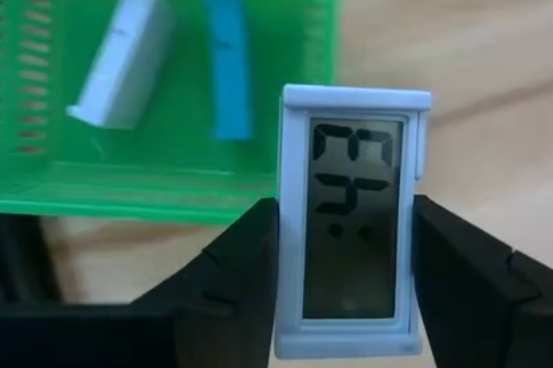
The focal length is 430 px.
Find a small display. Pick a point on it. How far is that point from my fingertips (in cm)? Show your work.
Where the fingertips would meet: pixel (346, 213), depth ≈ 11.0 cm
Small display: pixel (354, 153), depth ≈ 9.4 cm
Ahead = object depth - fingertip depth = 9.4 - 11.0 = -1.6 cm
Right of the fingertips ≈ 0.0 cm
Down from the fingertips ≈ -1.6 cm
Total distance = √(ahead² + right² + down²) = √((-1.6)² + 0.0² + (-1.6)²) = 2.3 cm
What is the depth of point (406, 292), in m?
0.094
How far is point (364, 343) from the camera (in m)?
0.092
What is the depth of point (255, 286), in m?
0.068
